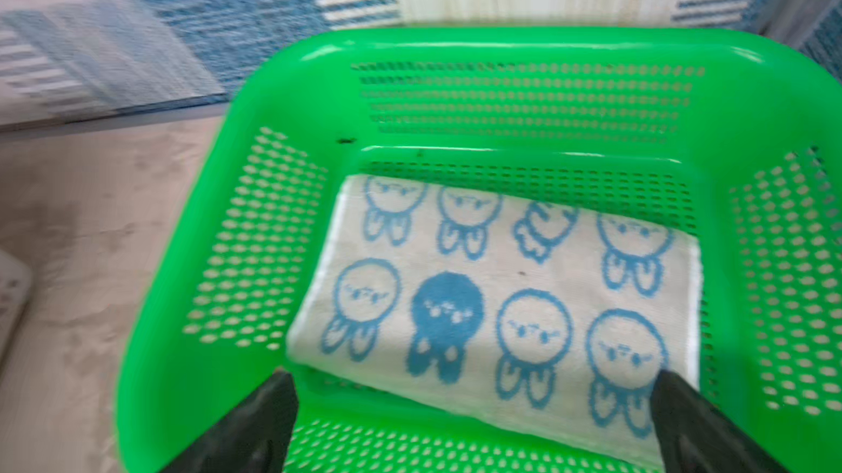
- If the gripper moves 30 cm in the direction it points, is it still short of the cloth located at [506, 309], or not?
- No.
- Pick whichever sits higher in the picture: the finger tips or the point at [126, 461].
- The finger tips.
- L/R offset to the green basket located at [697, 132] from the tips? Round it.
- Right by 17 cm.
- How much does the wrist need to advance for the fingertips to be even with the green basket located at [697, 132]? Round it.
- 19 cm.
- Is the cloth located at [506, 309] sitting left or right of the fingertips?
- Right.
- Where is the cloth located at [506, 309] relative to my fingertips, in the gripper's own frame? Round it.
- Right by 2 cm, down by 9 cm, forward by 13 cm.
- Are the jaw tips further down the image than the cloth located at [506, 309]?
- Yes.
